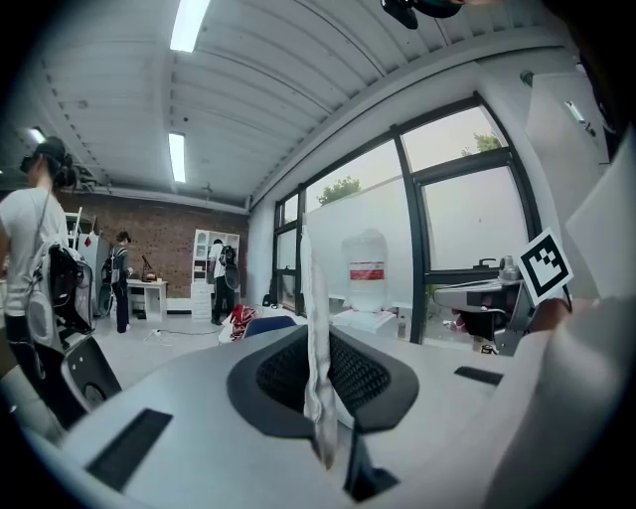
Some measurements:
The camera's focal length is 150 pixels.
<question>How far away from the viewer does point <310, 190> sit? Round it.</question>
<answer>249 centimetres</answer>
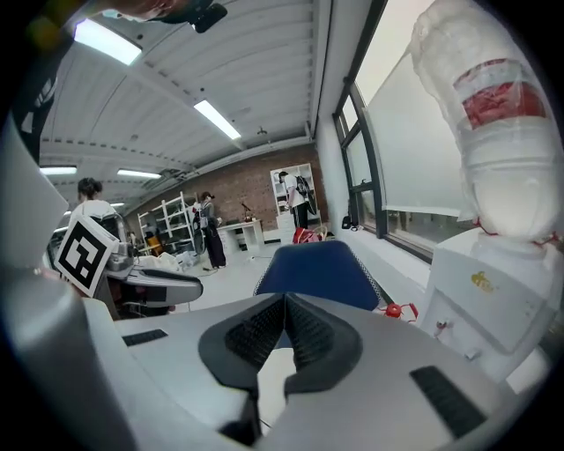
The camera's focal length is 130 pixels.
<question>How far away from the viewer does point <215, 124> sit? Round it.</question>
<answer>170 centimetres</answer>
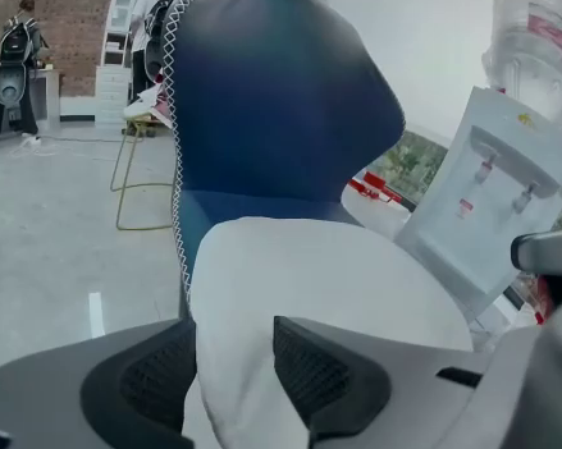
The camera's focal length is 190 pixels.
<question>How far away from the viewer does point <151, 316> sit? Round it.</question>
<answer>48 centimetres</answer>
